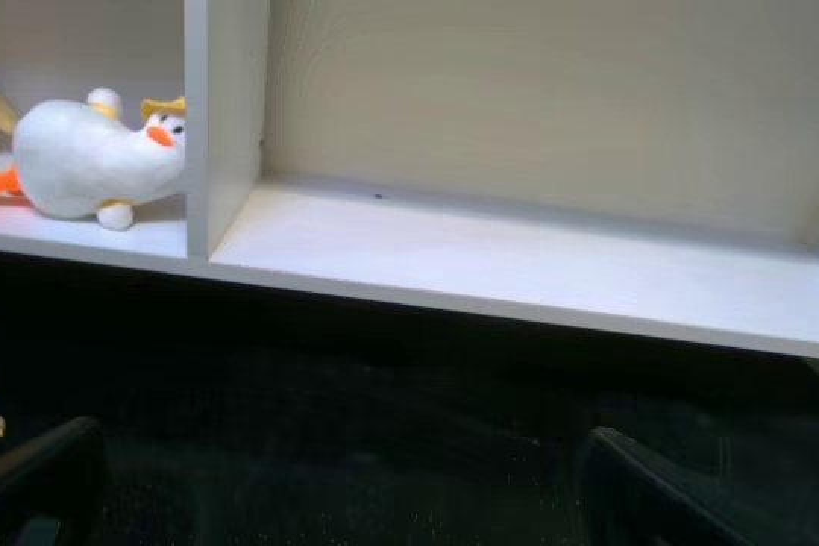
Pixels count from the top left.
> From the camera's view, to sweep the soft white plush duck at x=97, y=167 away from the gripper, do you sweep to the right?
(A) yes (B) no
(B) no
> To hide the soft white plush duck, which half of the photo should you cover, the right or left?
(A) left (B) right
(A) left
